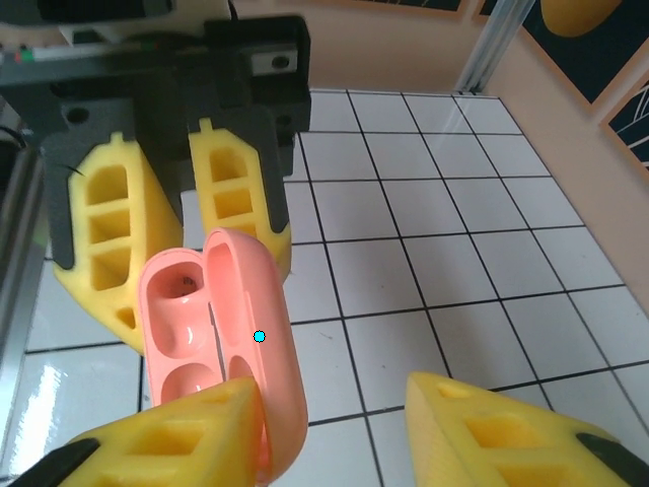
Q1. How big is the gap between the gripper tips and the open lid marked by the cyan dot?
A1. roughly 1.0 inches

